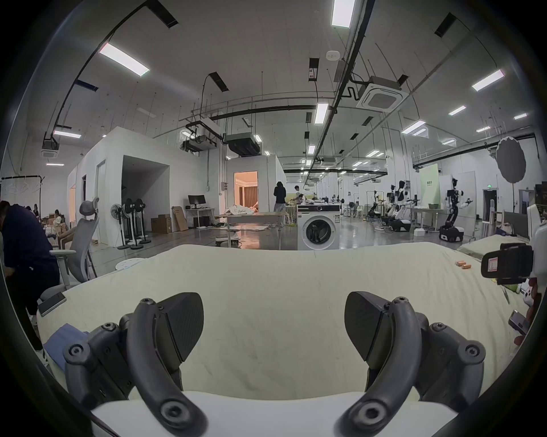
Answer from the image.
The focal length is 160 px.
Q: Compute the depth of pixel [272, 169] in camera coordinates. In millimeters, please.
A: 7056mm
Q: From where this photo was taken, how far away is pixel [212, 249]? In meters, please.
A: 1.047m
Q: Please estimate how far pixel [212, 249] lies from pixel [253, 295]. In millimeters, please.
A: 654mm
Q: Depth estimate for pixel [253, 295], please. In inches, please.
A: 19.6in
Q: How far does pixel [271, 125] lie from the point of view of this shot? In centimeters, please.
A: 802.0cm
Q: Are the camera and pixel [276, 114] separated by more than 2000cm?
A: no
